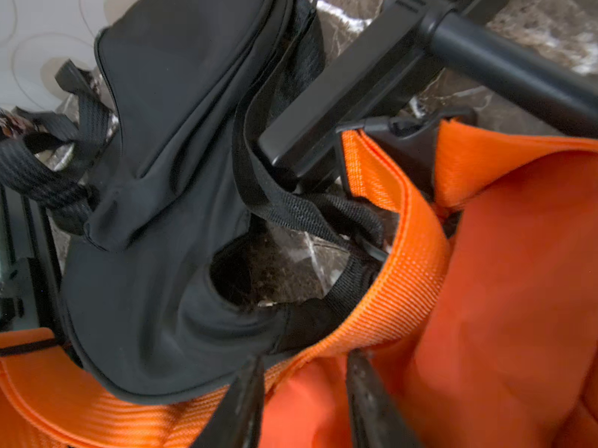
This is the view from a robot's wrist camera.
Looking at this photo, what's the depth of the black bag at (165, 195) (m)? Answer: 0.172 meters
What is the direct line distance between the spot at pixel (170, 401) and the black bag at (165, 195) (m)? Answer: 0.115 meters
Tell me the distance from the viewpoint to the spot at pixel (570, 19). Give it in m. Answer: 0.136 meters
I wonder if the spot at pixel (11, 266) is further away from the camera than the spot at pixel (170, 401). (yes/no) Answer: Yes
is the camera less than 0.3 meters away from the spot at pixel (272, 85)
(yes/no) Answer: Yes
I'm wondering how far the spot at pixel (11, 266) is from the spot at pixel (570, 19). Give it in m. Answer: 0.462 meters
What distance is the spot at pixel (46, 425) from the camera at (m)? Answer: 0.136 meters
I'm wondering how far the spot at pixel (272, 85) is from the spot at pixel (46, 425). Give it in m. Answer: 0.224 meters
